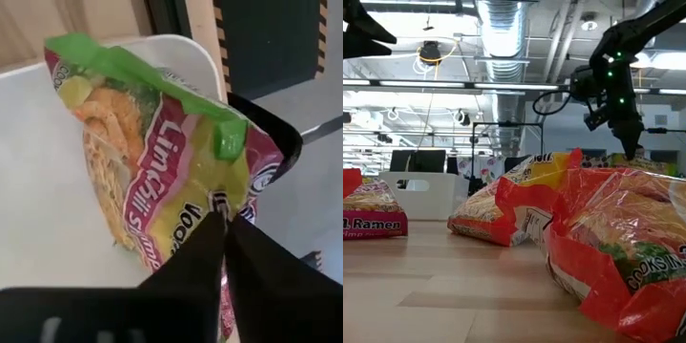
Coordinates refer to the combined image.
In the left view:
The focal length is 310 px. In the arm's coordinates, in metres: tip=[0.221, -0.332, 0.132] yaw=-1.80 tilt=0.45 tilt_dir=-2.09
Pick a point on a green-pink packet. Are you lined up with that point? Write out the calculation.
Green-pink packet: at (153, 162)
Spot straight below the gripper: (130, 122)
Gap right in the picture: about -0.016 m (measured parallel to the ground, though from here the point appears right of the landing spot)
Gap up in the picture: about 0.018 m (measured parallel to the ground, though from here the point appears below the landing spot)
Picture right, in the arm's axes = (cos(yaw), sin(yaw)) = (cos(-1.80), sin(-1.80)) = (-0.227, -0.974)
Picture up, in the arm's axes = (-sin(yaw), cos(yaw)) = (0.974, -0.227)
Move = gap right * picture right + gap up * picture up = -0.016 * (-0.227, -0.974) + 0.018 * (0.974, -0.227) = (0.021, 0.011) m
New position = tip + move = (0.221, -0.332) + (0.021, 0.011) = (0.242, -0.321) m
Distance to move = sqrt(0.021^2 + 0.011^2) = 0.024 m
Lined up (within 0.02 m)? 0.024 >= 0.02, so no
